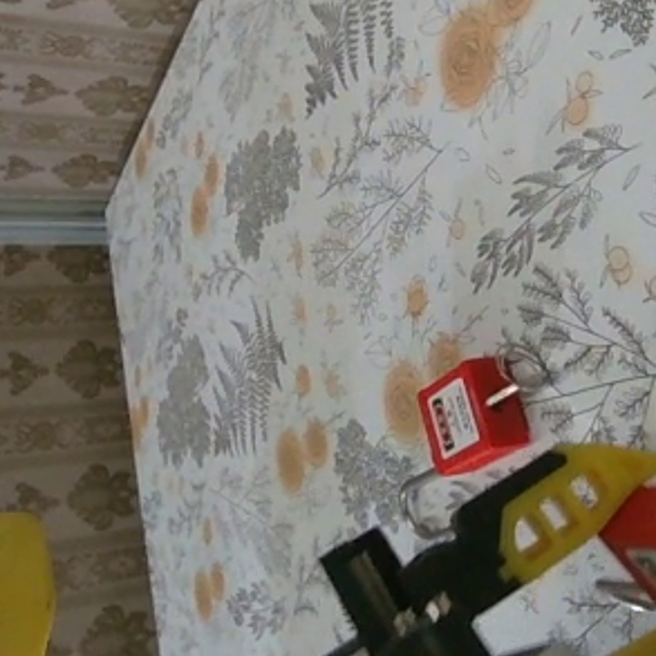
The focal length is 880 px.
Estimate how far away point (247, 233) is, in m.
0.624
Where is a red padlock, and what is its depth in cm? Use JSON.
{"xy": [475, 424], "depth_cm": 35.5}
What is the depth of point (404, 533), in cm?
43.9
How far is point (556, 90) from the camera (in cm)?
34.7
